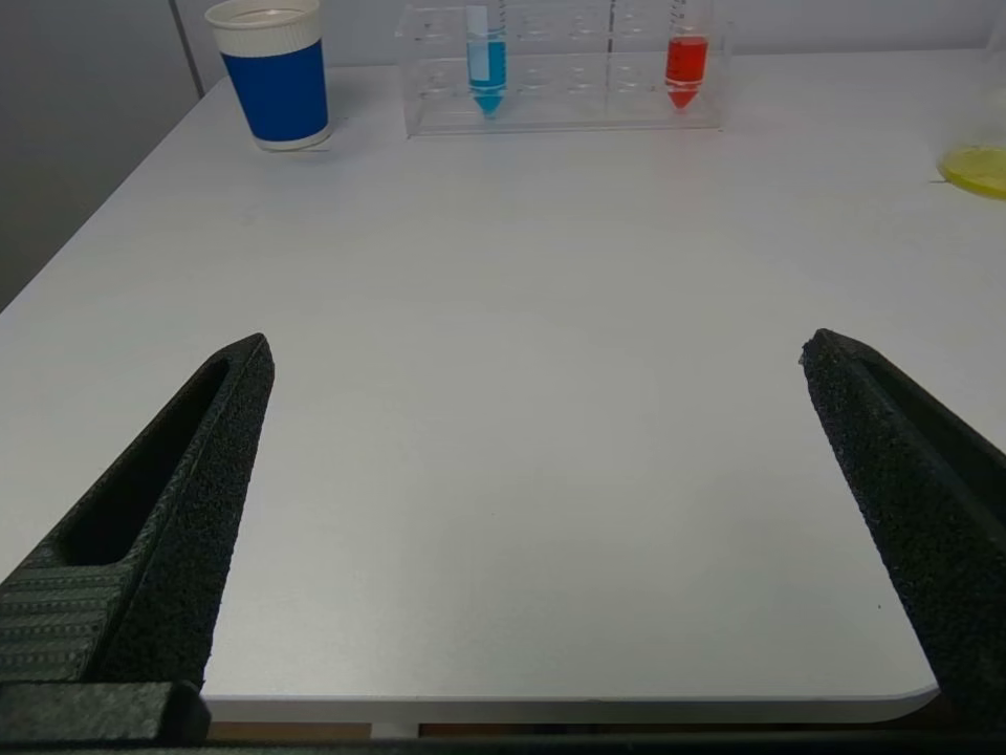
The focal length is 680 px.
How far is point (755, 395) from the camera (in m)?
0.30
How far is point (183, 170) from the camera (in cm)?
49.7
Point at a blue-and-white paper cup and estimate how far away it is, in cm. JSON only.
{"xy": [269, 33], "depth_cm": 44.7}
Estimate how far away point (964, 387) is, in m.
0.30
